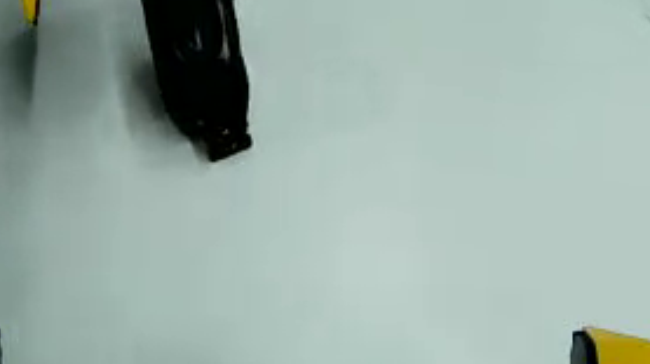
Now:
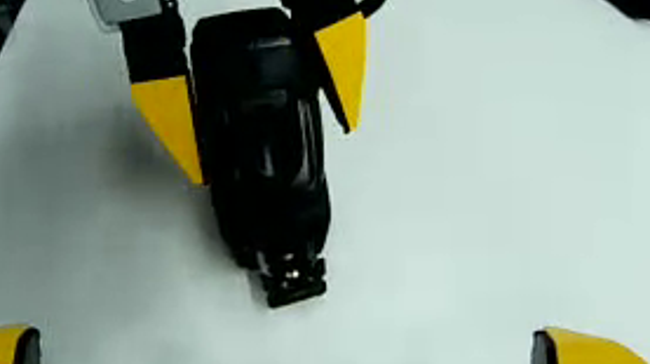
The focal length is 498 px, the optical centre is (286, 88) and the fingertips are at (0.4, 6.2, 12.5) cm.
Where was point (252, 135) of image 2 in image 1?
[187, 23]
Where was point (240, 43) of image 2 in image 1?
out of view
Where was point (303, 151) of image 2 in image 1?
[224, 35]
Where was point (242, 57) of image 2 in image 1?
out of view
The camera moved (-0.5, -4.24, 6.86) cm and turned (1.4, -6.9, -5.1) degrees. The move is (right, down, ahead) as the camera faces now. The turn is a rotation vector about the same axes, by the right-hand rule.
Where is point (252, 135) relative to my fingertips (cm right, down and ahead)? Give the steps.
In image 1: (187, 23)
Lens distortion: small
Without the rotation = (187, 23) rotated by (-1.4, 6.9, 5.1) degrees = (254, 31)
Disparity in y = 31 - 135 = -104 px
Pixels from centre = 31 - 88 = -57 px
Depth = (focal length × move down - pixels from centre × move ahead) / disparity = (498 × (-4.24) - (-57) × 6.86) / (-104) = (-2111.52 - (-391.02)) / (-104) = -1720.5 / (-104) = 16.5 cm
Right of the camera = (x - centre x) × depth / focal length = (252 - 286) × 16.5 / 498 = -1.1 cm
Down from the camera = (y - centre y) × depth / focal length = (135 - 88) × 16.5 / 498 = 1.6 cm
Offset = (right, down, depth) - fingertips = (-1.1, 1.6, 16.5) - (0.4, 6.2, 12.5) = (-1.5, -4.6, 4.0) cm
Would closing now pinch that exact spot? no
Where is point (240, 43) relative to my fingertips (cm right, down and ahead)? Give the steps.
In image 1: out of view, so can't triangulate
Estimated depth ≈ 17.5 cm
Right of the camera = (x - centre x) × depth / focal length = (240 - 286) × 17.5 / 498 = -1.6 cm
Down from the camera = (y - centre y) × depth / focal length = (43 - 88) × 17.5 / 498 = -1.6 cm
Offset = (right, down, depth) - fingertips = (-1.6, -1.6, 17.5) - (0.4, 6.2, 12.5) = (-2.0, -7.8, 5.0) cm
Would closing now pinch that exact spot? no
